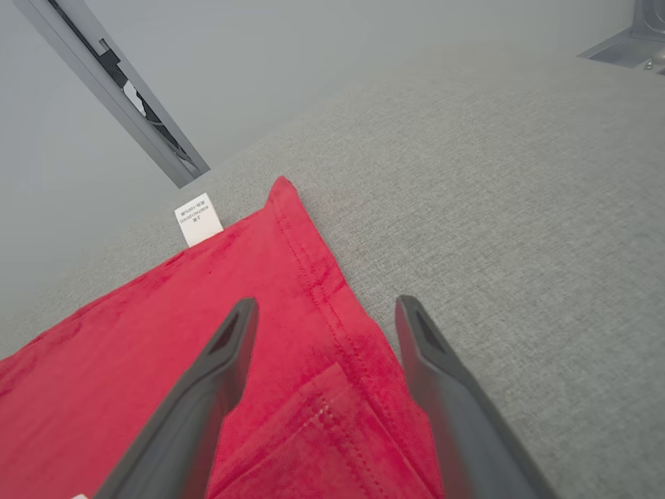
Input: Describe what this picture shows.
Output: A two-fingered gripper is held over a piece of red stitched fabric with a small white tag, lying on a grey textured surface.
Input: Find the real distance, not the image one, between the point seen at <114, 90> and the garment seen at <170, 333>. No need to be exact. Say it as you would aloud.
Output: fifty-three centimetres
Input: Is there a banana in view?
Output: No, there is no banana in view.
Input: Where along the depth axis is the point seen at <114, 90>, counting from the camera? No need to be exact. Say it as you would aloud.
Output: fifty-four centimetres
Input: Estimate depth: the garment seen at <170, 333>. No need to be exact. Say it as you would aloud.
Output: eighteen centimetres
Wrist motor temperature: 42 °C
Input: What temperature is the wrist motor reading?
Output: The wrist motor is reading 42 °C.
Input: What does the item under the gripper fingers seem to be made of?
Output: Woven fabric
